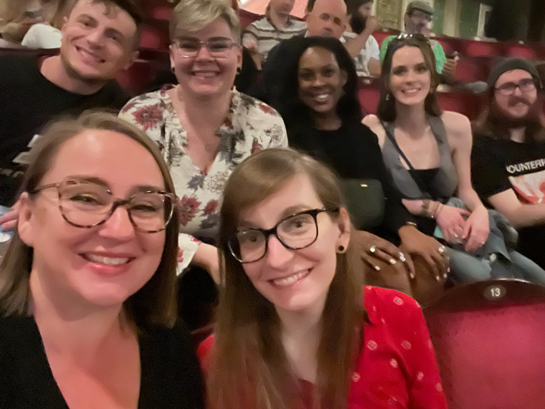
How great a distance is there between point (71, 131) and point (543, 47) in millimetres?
2976

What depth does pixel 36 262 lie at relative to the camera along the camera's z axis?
601 mm

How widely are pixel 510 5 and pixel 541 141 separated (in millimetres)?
2365

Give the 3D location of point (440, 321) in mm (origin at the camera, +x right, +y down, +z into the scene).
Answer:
(347, 241, 901)

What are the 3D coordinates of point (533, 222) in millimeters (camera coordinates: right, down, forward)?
(818, 58, 1348)

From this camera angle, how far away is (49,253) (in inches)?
22.3

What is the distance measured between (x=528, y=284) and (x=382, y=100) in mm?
668

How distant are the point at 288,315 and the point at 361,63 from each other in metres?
1.51

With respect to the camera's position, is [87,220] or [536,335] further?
[536,335]

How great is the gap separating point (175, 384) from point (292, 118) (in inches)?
30.0

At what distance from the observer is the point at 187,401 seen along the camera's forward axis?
0.66 meters

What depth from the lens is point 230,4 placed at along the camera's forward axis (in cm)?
107

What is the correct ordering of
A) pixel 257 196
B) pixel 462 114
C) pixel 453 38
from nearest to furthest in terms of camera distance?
pixel 257 196, pixel 462 114, pixel 453 38

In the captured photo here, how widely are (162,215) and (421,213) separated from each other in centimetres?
86

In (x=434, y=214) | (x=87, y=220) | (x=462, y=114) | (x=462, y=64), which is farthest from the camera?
(x=462, y=64)

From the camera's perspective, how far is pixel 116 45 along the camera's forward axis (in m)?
1.05

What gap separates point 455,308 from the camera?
0.91 meters

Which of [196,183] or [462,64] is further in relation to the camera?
[462,64]

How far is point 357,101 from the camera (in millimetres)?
1210

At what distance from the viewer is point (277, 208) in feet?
2.14

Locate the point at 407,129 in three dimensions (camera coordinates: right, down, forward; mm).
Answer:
(411, -228, 1334)

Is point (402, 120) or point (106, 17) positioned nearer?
point (106, 17)

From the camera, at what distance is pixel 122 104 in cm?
113
